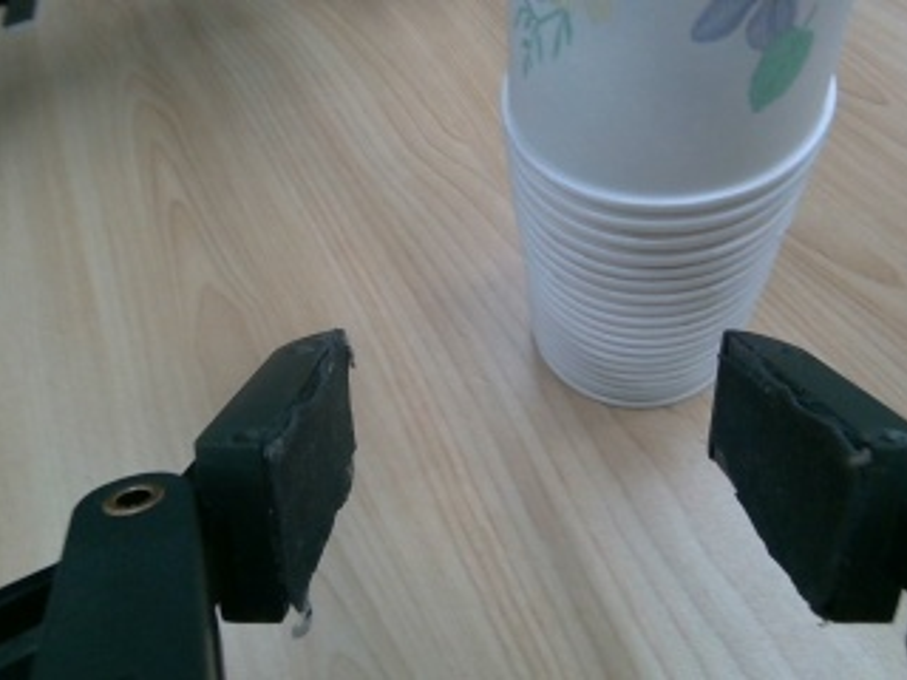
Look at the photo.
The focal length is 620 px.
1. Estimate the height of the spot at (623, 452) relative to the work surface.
0.0 inches.
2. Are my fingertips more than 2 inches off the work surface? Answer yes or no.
Yes.
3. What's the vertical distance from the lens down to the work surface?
7.7 inches.
